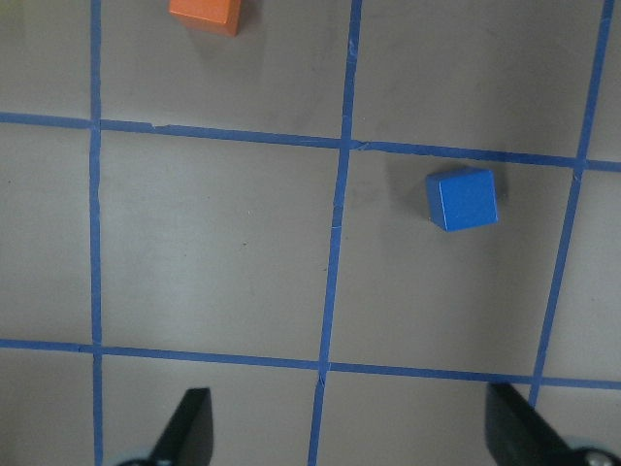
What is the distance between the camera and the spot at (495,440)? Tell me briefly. Somewhere near 14 cm.
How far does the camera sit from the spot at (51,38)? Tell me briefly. The camera is 42 cm from the spot at (51,38).
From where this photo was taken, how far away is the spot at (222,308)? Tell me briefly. Roughly 48 cm.
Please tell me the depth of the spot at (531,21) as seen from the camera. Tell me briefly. 43 cm.
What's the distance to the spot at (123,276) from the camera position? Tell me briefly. 47 cm or so.
